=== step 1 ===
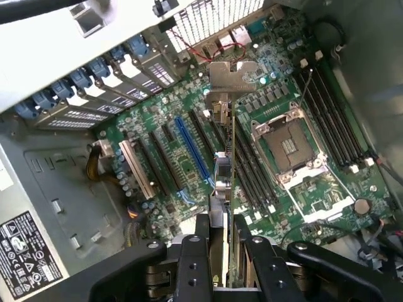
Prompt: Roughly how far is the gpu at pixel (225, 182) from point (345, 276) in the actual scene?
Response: 8.1 cm

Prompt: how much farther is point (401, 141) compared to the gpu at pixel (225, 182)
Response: 10.3 cm

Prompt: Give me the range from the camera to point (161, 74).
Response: 27.3 cm

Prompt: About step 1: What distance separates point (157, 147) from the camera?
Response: 33.2 cm

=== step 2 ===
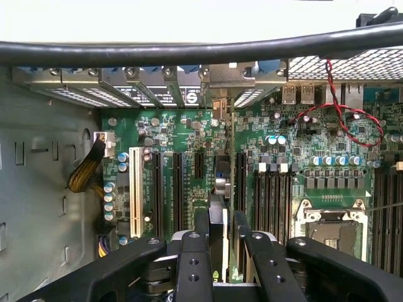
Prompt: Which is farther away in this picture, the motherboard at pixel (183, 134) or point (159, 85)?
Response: the motherboard at pixel (183, 134)

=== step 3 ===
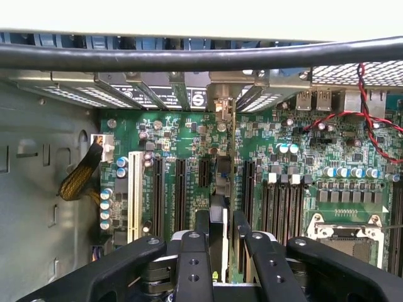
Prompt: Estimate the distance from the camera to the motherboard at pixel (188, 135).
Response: 22.7 cm

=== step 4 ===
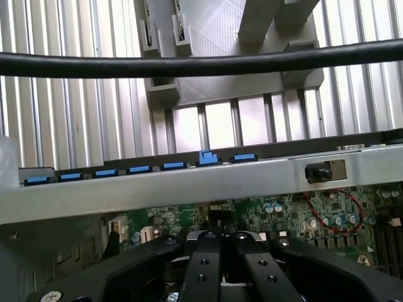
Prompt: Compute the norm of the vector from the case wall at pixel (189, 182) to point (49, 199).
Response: 6.8 cm

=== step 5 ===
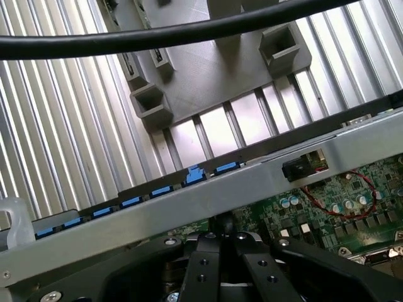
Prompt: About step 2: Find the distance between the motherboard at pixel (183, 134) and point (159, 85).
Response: 10.4 cm

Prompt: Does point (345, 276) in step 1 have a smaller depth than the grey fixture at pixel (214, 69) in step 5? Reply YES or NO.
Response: YES

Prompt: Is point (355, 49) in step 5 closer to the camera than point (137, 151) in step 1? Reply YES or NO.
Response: YES

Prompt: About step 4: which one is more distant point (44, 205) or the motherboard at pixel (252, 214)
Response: the motherboard at pixel (252, 214)

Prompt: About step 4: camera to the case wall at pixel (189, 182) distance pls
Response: 11.8 cm

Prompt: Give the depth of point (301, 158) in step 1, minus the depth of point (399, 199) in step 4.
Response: 6.1 cm

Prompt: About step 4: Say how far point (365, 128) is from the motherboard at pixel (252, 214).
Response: 16.9 cm

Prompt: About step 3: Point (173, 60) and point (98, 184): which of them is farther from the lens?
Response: point (98, 184)

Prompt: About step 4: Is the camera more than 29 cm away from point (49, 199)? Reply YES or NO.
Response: NO

